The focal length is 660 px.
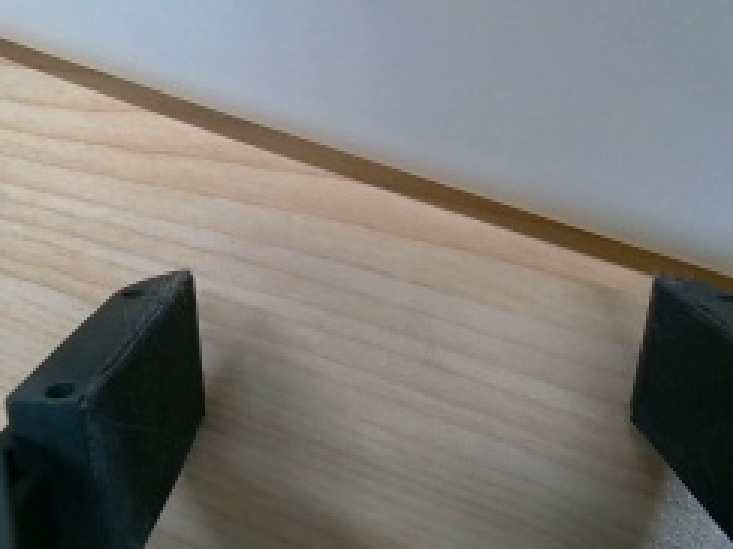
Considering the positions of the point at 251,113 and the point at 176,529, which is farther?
the point at 251,113

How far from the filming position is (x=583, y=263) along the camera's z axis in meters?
0.12

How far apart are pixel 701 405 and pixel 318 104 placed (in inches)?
2.88

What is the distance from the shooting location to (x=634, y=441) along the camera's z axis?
102 mm

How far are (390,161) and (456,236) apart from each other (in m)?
0.02

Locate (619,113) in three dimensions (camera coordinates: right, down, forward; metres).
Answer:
(0.038, -0.024, 0.098)

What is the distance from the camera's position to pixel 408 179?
127mm

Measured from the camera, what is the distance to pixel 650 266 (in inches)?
4.65

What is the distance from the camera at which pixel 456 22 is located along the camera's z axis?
9.8 centimetres

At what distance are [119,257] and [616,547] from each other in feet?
0.31

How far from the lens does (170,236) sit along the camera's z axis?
0.393ft

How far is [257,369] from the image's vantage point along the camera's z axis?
0.352ft

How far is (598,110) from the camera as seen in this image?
0.10 meters

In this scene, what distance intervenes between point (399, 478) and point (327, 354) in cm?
2.3

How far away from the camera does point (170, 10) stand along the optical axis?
110 millimetres

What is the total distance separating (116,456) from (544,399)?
6.8 centimetres

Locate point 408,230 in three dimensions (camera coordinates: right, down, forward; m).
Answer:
(0.008, -0.008, 0.121)

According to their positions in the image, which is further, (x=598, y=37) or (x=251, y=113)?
(x=251, y=113)

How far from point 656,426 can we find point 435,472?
0.109 ft

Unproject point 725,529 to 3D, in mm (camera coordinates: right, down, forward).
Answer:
(42, 30, 74)

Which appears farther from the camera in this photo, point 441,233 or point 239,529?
point 441,233
